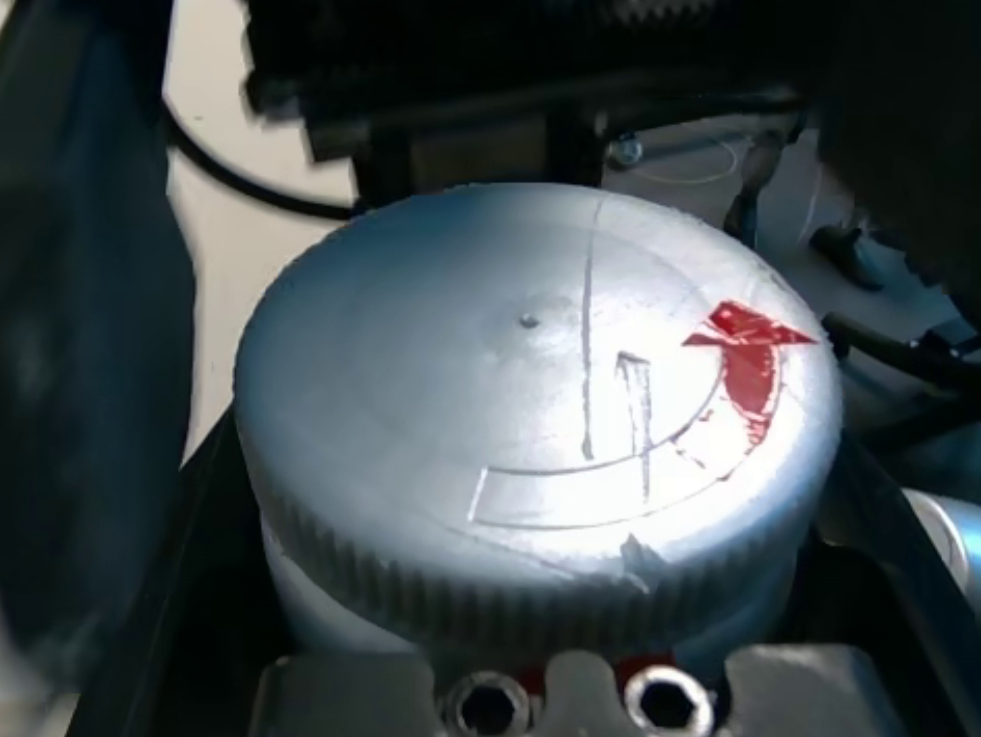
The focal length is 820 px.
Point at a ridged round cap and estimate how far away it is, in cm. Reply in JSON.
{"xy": [538, 412], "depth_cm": 8.0}
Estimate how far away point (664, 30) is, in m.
0.117
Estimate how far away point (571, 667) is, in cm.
6.6
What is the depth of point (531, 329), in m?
0.087
